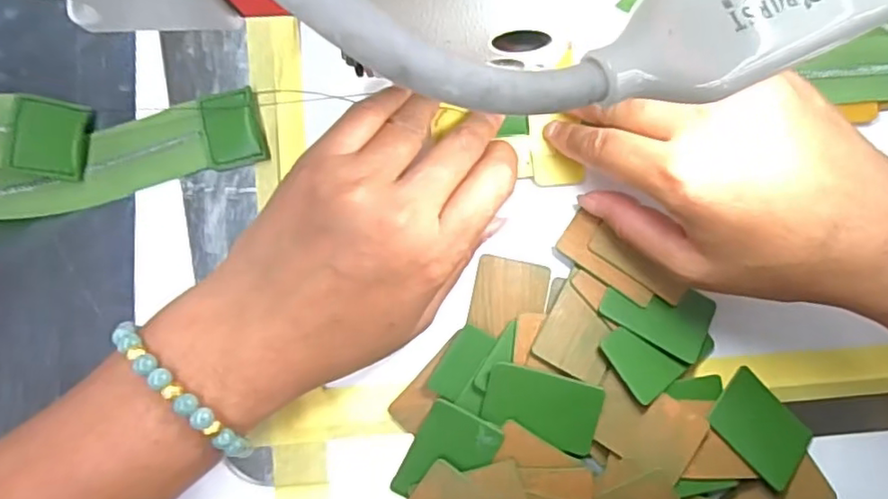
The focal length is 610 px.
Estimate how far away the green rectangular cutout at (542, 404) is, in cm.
27.8
